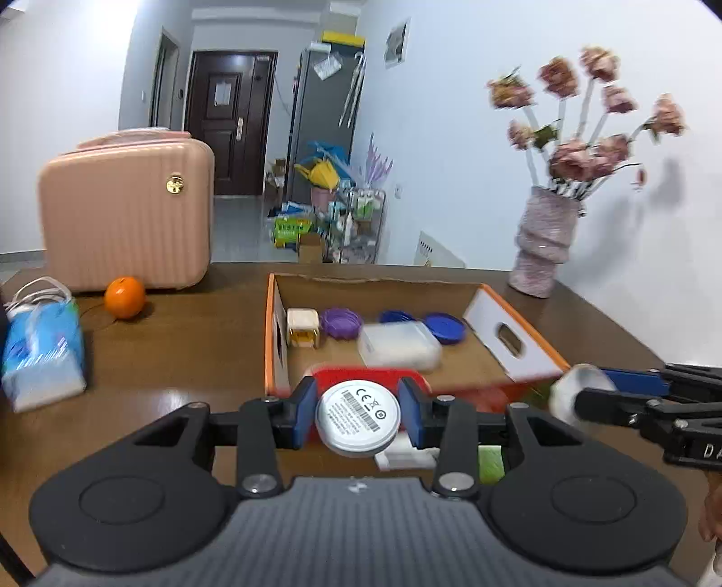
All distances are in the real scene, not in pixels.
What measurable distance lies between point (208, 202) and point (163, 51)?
3536 mm

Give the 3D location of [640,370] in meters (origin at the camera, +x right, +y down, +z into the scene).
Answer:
(0.531, 0.129, 0.463)

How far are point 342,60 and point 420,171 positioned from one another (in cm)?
168.1

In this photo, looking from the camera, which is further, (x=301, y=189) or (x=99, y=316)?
(x=301, y=189)

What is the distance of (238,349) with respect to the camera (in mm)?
394

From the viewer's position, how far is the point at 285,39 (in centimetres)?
337.6

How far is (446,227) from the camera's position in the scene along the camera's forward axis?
4.793ft

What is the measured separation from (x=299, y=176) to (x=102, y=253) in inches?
104.90

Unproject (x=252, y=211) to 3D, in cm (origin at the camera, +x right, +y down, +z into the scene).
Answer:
(-125.6, -105.7, 371.8)

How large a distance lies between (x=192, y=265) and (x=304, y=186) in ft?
8.617

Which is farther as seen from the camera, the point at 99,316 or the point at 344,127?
the point at 344,127

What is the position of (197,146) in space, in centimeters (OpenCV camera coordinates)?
(-23.0, -22.1, 40.3)

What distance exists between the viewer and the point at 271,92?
12.276 feet

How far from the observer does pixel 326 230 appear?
97.50 inches

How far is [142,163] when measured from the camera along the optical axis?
37.0cm

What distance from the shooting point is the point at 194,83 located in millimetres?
3357

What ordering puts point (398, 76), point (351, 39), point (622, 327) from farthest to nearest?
1. point (351, 39)
2. point (398, 76)
3. point (622, 327)

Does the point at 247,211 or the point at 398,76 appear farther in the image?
the point at 247,211

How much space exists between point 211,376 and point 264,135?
4488mm

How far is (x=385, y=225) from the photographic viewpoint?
2.110 m

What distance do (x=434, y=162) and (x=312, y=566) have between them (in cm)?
169.8

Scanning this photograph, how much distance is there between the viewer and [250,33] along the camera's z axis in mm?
3195

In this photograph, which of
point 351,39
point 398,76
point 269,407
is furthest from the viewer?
point 351,39
